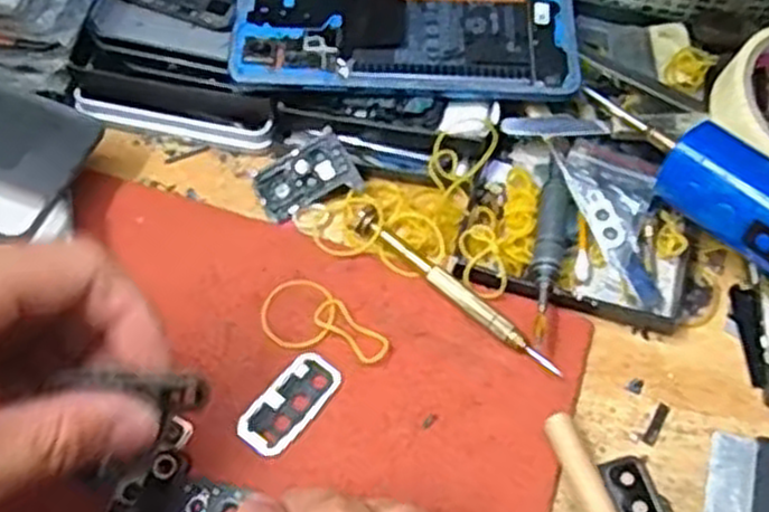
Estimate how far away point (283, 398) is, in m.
0.33
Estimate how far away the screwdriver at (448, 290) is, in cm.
35.4
